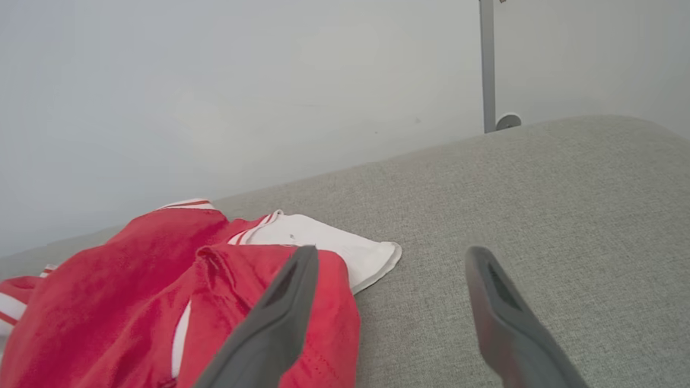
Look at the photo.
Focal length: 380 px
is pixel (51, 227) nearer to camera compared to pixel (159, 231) No.
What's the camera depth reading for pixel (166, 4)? Estimated at 44.5 centimeters.
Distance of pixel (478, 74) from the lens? I'd say 50.3 centimeters.
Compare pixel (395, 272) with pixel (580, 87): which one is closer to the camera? Pixel (395, 272) is nearer.
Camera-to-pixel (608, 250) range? It's about 23.0 centimeters away.
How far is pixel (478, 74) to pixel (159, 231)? That's roughly 42.9 centimeters.
